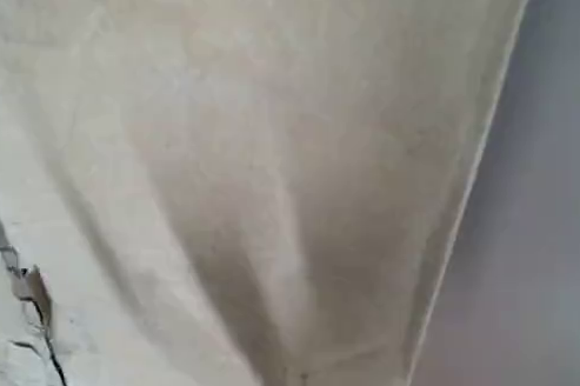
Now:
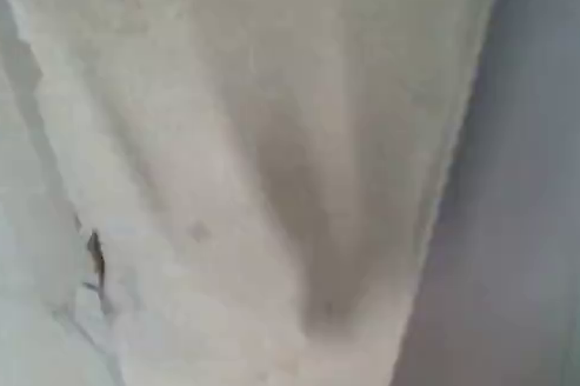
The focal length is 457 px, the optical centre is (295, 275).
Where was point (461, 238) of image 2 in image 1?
[475, 276]
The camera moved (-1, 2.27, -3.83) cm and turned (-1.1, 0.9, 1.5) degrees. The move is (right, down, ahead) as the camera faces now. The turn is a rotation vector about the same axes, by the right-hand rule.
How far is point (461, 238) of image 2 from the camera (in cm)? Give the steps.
Match in image 1: (475, 276)
Lens distortion: small
Corrected for the turn = (475, 276) rotated by (1.1, -0.9, -1.5) degrees = (467, 263)
Parallax in y = 263 - 238 = 25 px
Pixels from centre = 263 - 275 = -12 px
Depth = (focal length * move down - pixels from centre * move ahead) / parallax = (457 * 2.27 - (-12) * (-3.83)) / 25 = (1037.39 - 45.96) / 25 = 991.43 / 25 = 39.7 cm
